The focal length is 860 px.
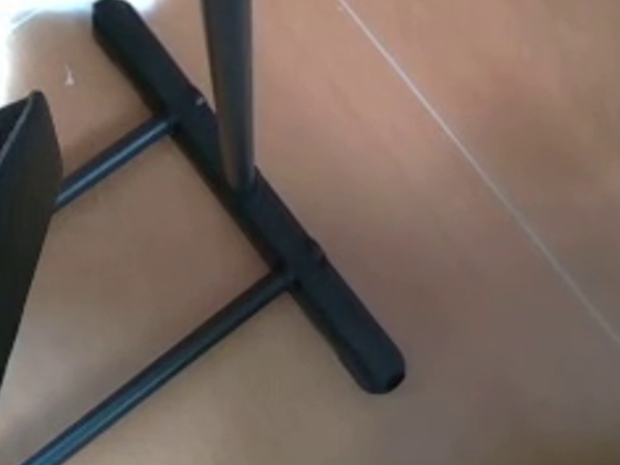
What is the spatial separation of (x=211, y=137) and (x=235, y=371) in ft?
0.625

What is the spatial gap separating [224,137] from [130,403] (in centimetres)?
25.4

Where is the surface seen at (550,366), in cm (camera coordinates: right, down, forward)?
(19.8, 10.9, 71.9)

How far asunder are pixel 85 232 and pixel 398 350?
273 mm

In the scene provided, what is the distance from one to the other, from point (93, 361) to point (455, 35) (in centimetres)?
42.1

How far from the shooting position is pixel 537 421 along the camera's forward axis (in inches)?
27.95

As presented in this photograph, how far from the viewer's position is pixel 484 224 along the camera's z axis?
0.737 metres

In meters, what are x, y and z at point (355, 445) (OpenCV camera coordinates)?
(0.036, 0.167, 0.699)

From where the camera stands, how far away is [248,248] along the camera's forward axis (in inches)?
28.32

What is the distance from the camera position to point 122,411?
68.3 cm

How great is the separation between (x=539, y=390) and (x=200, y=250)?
30.1cm

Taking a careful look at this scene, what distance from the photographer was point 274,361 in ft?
2.319

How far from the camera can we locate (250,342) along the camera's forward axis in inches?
27.90

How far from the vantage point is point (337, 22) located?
2.506 feet

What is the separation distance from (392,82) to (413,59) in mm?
30

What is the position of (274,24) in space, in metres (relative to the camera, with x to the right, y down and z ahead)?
(-0.032, -0.187, 0.760)

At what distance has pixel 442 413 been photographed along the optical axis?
70.7cm

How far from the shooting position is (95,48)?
74.1 cm
